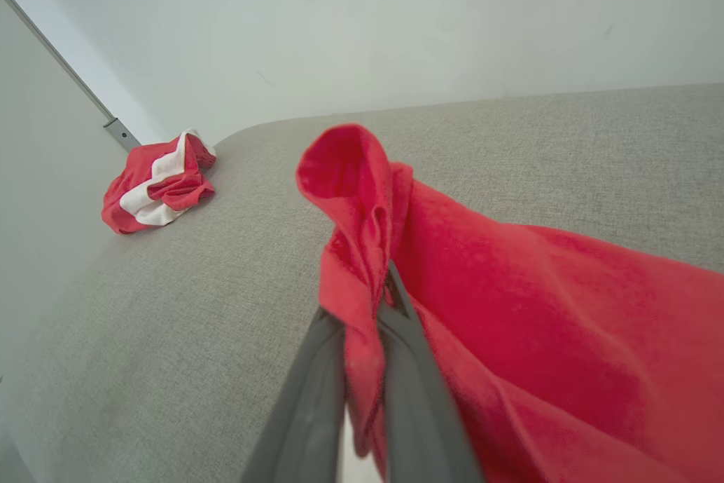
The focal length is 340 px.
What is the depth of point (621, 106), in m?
0.261
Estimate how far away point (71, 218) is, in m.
0.891
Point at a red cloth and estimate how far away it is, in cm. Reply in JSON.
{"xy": [559, 329], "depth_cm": 13.8}
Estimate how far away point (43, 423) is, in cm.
27.5
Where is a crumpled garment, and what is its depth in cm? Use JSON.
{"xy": [152, 186], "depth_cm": 38.2}
